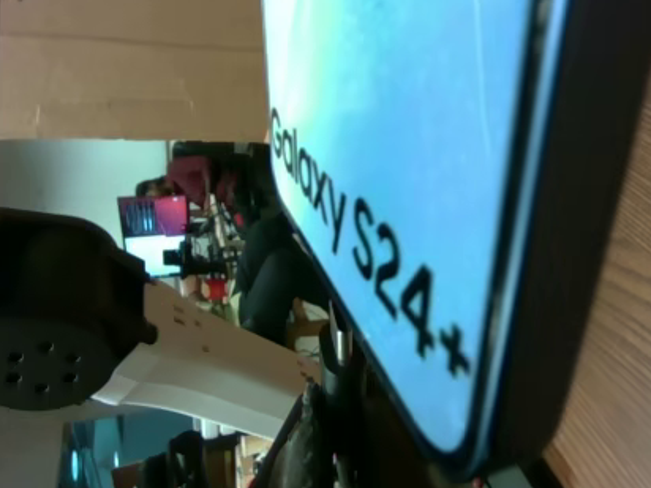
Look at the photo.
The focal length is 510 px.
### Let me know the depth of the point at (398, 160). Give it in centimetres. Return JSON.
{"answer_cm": 4.6}

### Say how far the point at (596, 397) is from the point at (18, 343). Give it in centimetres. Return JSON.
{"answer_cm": 35.6}

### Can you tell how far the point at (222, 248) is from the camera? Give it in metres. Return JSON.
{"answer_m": 3.596}

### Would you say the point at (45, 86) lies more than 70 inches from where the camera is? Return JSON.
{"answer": false}

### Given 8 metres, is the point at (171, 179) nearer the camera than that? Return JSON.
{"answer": true}

